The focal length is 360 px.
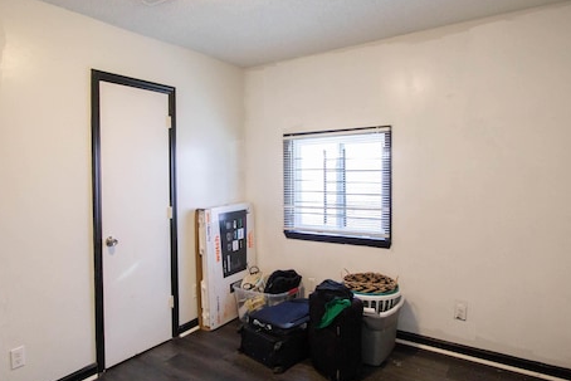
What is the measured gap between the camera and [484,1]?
7.73ft

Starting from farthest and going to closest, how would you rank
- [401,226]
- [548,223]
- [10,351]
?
1. [401,226]
2. [548,223]
3. [10,351]

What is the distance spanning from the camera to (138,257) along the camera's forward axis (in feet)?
9.00

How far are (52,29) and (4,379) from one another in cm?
209

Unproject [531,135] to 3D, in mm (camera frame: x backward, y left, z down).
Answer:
(-2521, -1627, -369)

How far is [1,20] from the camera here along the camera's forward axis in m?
1.94

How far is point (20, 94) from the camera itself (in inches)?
79.9

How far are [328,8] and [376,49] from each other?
795mm

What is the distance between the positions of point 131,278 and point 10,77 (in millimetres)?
1546

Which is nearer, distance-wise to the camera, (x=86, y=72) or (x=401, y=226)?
(x=86, y=72)

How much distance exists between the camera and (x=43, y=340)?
2170 mm

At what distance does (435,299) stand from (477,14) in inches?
81.7

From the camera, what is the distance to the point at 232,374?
2.54 meters

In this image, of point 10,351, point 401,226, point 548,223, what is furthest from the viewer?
point 401,226

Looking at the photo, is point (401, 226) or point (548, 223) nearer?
point (548, 223)

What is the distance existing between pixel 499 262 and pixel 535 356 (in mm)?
646

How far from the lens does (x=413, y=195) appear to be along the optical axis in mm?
2942

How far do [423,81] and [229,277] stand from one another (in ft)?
7.73

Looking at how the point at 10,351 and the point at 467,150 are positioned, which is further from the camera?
the point at 467,150

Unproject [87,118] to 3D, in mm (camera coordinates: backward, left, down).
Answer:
(-2370, 1337, -482)

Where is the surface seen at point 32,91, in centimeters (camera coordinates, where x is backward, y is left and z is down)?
(-208, 152, -59)

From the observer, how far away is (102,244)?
8.11 feet

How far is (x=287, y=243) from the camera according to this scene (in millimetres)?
3579
